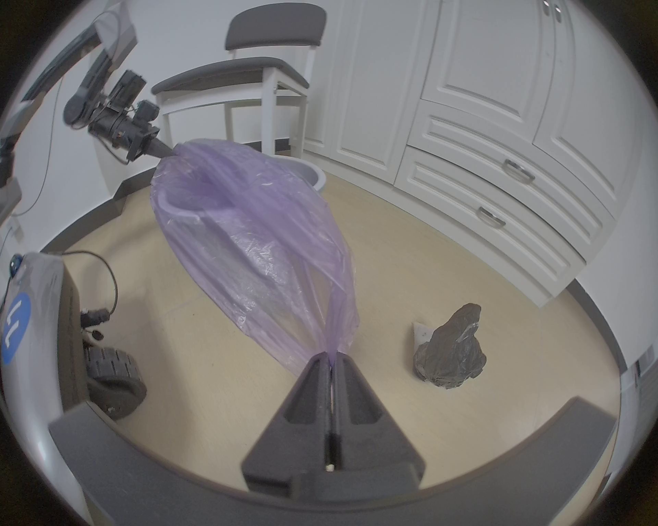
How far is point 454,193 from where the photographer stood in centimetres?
53.5

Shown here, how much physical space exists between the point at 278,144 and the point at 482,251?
4.689ft

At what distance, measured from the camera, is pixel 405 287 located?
1.391 ft

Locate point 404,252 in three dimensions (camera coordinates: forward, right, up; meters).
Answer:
(0.525, 0.234, 0.034)

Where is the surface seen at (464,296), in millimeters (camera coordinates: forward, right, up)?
(426, 385, -93)

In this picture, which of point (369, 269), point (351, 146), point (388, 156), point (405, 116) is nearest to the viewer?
point (369, 269)

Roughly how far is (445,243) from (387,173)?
0.379 meters

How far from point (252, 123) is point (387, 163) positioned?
971mm

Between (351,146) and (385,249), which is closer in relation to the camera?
(385,249)

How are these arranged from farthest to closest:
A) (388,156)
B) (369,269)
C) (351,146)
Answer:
(351,146), (388,156), (369,269)

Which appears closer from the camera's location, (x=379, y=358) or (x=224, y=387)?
(x=224, y=387)

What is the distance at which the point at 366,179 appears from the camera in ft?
2.623

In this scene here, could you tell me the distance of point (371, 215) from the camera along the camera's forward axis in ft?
2.175

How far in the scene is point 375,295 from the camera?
0.396 metres

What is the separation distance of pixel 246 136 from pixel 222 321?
1.250 metres

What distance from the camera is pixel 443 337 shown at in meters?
0.206

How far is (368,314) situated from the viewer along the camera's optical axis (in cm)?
35.9

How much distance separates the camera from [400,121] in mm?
540

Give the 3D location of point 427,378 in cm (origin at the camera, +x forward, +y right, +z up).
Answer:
(21.8, 14.9, -17.3)

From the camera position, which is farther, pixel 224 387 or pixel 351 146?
pixel 351 146

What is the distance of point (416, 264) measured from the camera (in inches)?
19.46

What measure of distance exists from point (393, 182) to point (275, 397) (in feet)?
2.662

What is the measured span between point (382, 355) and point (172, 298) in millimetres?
459
